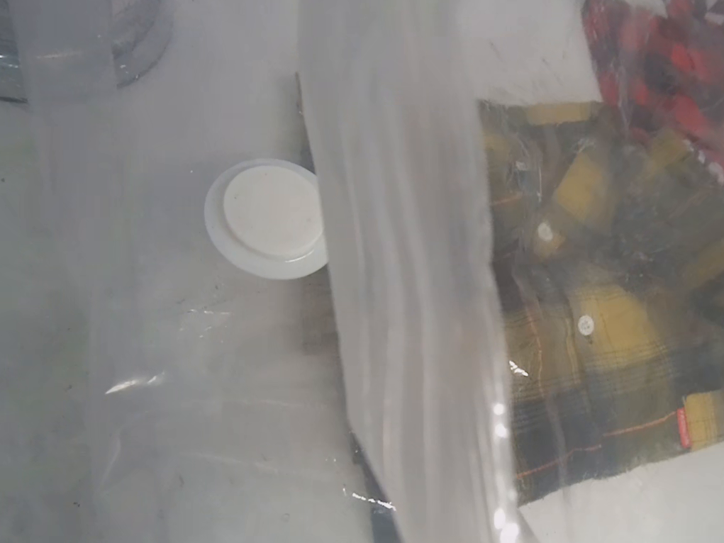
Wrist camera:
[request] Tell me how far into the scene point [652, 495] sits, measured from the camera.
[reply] 265 mm
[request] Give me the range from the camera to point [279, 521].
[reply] 234 mm
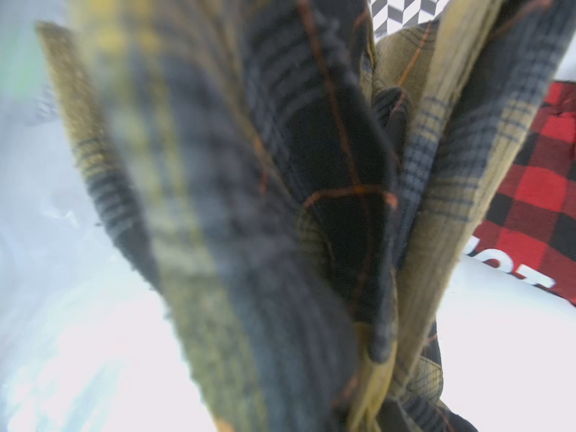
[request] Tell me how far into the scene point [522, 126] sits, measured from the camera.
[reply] 63 mm
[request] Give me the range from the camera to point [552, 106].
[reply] 234 mm
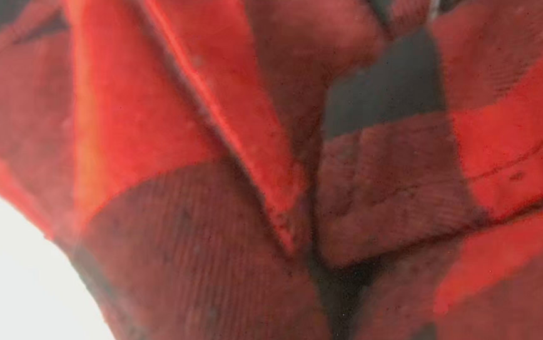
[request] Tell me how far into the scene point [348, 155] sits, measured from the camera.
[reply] 71 mm
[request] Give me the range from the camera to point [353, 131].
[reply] 72 mm
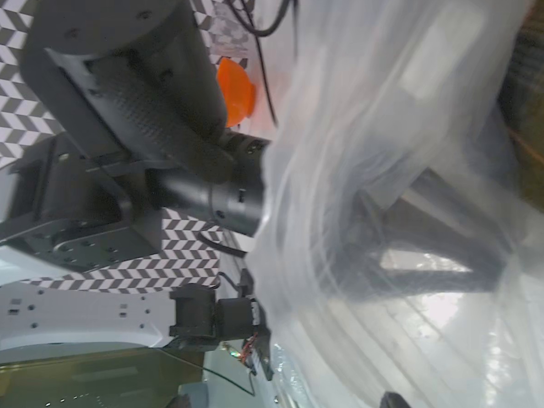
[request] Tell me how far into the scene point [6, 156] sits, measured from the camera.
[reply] 517 mm
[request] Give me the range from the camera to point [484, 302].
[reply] 169 mm
